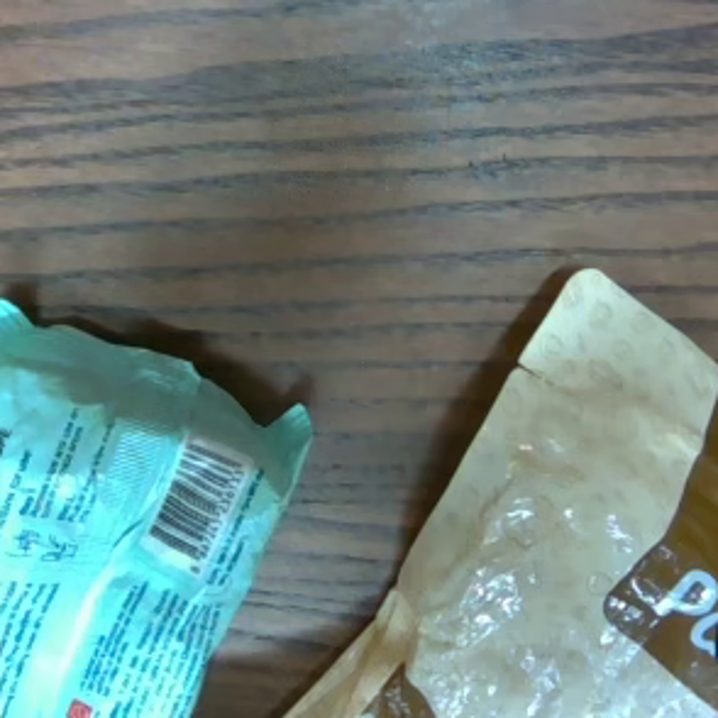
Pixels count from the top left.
(1) Where would the green packet be in the camera's coordinate system (x right, y down, z forward)? Give x, y, z in centimetres.
Solution: -4.9, 3.3, 16.6
(2) Give me the signed offset of the small white barcode label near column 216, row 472 from the camera along each of the axes x right, y down, z forward, in centimetres.
Solution: -2.7, 3.2, 16.8
